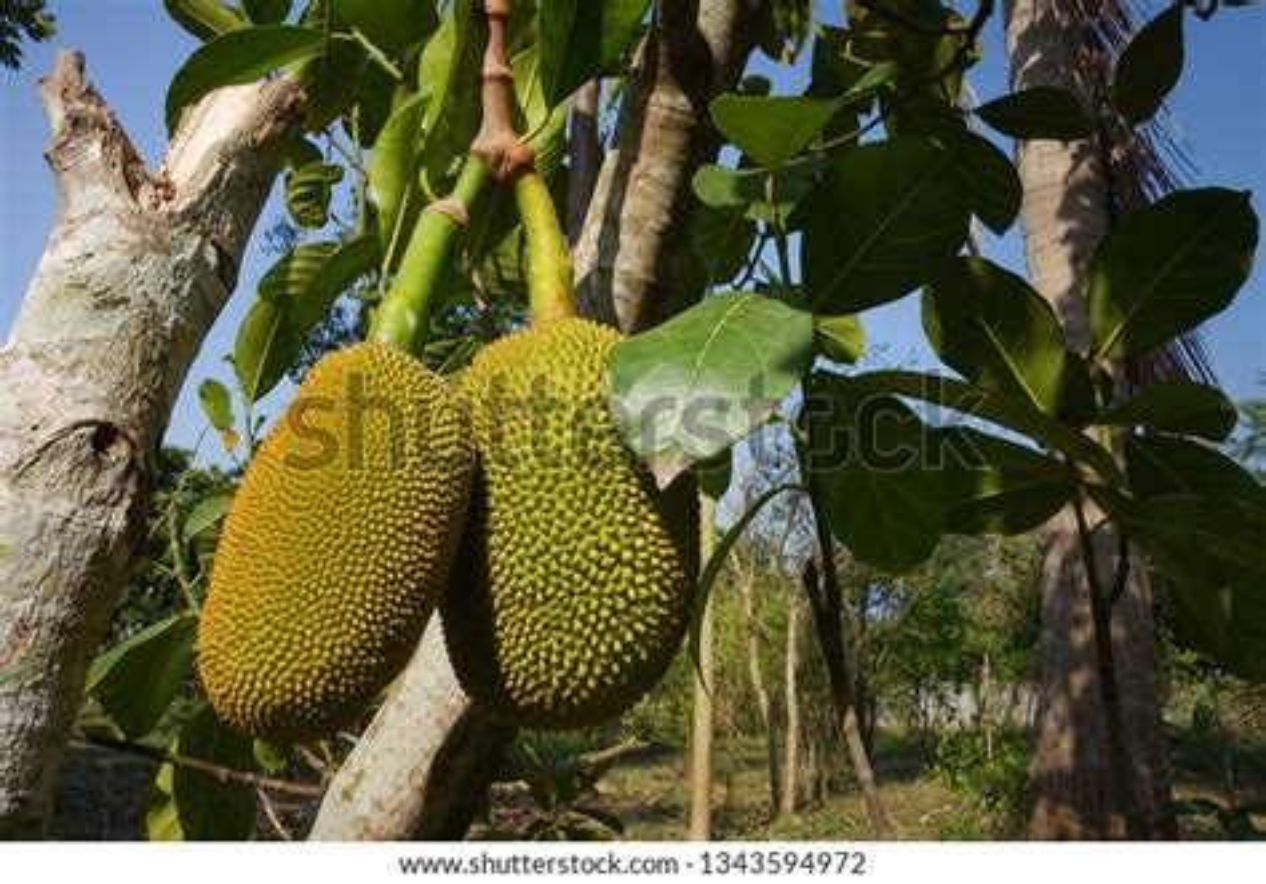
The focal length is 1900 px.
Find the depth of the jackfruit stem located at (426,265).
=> 1.65 meters
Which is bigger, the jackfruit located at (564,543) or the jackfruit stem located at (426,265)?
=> the jackfruit
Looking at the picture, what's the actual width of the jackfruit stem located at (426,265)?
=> 0.04 meters
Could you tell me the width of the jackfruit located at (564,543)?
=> 0.19 meters
